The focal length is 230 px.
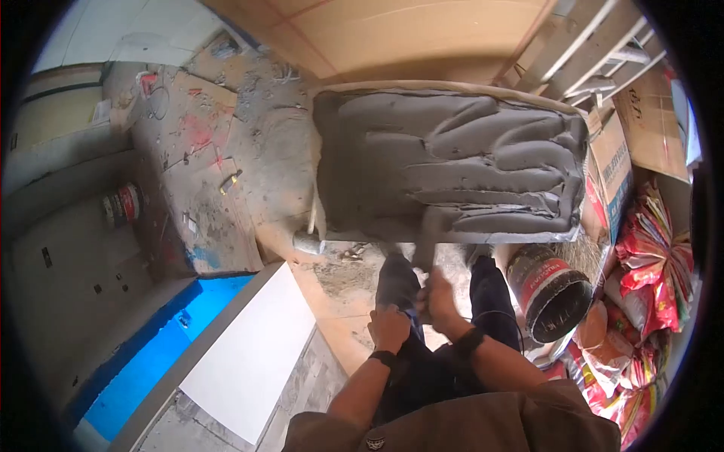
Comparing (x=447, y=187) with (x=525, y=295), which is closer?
(x=447, y=187)

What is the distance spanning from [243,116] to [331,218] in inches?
26.97

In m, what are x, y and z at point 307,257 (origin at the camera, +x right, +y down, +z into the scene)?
(-0.212, 0.164, 1.035)

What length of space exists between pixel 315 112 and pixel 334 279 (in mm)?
751

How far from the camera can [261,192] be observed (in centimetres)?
97.3

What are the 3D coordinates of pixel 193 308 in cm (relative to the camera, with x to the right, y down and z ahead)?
(-116.3, 63.0, 130.1)

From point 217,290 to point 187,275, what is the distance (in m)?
0.283

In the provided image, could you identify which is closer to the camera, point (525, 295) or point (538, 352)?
point (525, 295)

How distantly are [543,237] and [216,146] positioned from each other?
1.347 metres

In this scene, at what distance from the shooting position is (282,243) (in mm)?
1023

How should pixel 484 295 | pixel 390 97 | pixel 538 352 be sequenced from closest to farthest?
pixel 390 97, pixel 484 295, pixel 538 352

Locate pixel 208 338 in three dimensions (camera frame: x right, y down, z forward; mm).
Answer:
(-456, 366, 557)

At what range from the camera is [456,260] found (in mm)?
891

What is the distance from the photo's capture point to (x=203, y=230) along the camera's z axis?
110.7 centimetres

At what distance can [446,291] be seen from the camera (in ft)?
1.348

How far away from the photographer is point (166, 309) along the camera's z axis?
0.890 meters

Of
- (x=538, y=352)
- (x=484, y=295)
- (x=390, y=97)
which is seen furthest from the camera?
(x=538, y=352)

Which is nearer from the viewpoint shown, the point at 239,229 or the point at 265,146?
the point at 265,146

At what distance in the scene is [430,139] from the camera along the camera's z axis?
0.475 metres

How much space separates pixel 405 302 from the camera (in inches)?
25.44

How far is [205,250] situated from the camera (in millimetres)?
1146

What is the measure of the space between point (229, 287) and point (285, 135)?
0.934m

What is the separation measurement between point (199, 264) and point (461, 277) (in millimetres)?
1445
